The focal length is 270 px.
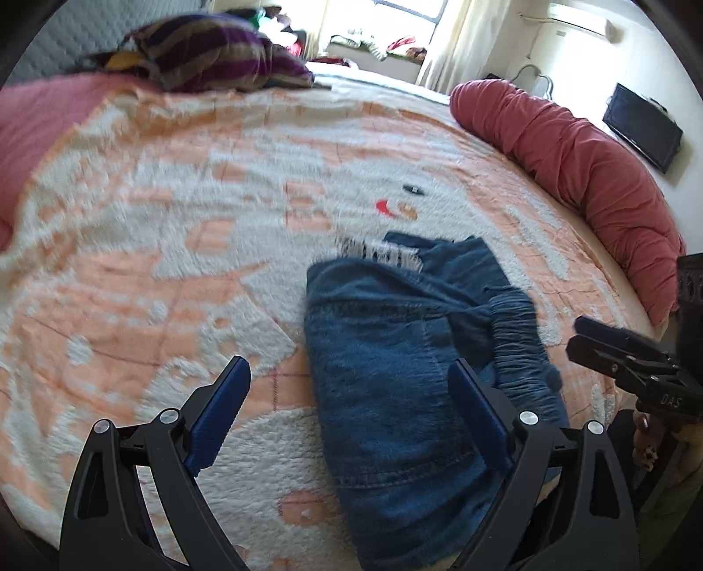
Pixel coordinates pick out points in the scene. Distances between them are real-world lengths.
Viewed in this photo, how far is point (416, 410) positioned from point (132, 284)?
0.217 m

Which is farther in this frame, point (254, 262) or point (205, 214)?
point (205, 214)

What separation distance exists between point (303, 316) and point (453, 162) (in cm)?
48.2

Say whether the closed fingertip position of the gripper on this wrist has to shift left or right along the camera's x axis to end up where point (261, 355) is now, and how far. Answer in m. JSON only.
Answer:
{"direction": "left", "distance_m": 0.054}

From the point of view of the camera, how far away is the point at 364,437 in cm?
10.8

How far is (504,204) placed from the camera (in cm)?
42.2

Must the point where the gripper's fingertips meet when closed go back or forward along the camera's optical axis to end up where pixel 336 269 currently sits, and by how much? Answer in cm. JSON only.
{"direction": "forward", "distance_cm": 4.3}

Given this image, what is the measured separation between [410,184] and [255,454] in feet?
1.203

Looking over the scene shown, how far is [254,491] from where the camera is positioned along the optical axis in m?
0.104

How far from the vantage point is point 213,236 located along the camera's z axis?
216mm

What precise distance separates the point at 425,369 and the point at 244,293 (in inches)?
5.24

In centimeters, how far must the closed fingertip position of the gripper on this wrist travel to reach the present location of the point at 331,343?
1.6

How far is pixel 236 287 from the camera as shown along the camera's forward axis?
187 millimetres

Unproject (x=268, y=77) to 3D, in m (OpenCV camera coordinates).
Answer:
(-0.222, -0.584, 0.548)

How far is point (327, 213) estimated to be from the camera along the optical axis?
272 millimetres

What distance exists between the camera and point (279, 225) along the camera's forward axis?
24.4 cm

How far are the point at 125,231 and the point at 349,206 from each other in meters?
0.242

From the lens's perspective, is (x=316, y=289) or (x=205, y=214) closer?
(x=316, y=289)

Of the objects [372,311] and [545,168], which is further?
[545,168]

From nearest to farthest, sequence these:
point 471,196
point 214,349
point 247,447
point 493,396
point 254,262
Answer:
point 493,396
point 247,447
point 214,349
point 254,262
point 471,196

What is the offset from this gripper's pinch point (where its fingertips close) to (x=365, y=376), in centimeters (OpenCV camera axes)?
(0.8, 0.7, -0.4)

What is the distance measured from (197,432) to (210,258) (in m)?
0.169

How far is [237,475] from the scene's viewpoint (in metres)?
0.107

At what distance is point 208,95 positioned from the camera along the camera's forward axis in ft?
1.259

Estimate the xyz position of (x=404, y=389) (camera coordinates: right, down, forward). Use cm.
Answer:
(2.6, 4.8, 12.0)

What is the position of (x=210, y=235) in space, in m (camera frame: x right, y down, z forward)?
(-0.124, -0.048, 0.217)

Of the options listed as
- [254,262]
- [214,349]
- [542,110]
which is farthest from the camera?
[542,110]
